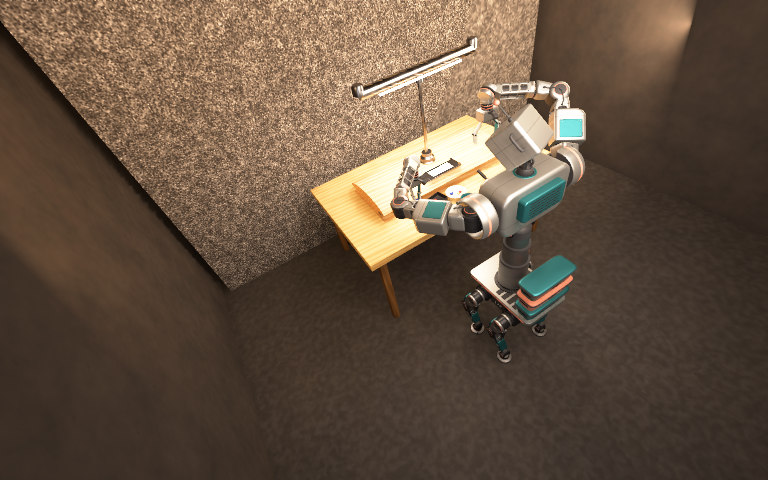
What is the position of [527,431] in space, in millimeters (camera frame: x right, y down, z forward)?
(834, 1112, 1934)

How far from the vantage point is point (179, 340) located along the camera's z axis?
1.773 meters

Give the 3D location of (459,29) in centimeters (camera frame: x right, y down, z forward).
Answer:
(64.3, -179.4, 283.7)

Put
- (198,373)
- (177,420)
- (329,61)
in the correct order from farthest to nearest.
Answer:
(329,61) → (198,373) → (177,420)

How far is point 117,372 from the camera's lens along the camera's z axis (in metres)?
1.188

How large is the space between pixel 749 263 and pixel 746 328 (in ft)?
1.968

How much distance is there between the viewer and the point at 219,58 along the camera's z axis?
6.900ft

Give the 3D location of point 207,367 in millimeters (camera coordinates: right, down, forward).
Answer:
(-1021, 738, 1926)

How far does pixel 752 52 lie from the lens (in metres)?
2.142

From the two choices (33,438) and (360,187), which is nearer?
(33,438)

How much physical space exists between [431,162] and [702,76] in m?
2.046

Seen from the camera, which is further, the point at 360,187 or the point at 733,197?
the point at 733,197

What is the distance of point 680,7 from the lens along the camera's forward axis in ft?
7.657

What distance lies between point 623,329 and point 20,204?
124.64 inches

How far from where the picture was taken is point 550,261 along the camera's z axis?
1.733 m

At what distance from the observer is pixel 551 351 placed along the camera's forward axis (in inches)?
87.56

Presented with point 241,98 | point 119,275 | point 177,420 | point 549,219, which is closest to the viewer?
point 177,420

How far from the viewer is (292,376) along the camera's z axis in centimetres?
243.2

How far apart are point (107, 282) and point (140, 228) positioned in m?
0.770

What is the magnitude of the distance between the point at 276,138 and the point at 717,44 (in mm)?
3157

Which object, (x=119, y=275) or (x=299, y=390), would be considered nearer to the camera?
(x=119, y=275)

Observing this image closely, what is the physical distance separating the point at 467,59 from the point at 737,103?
1975 millimetres

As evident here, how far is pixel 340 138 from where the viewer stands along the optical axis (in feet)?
9.304
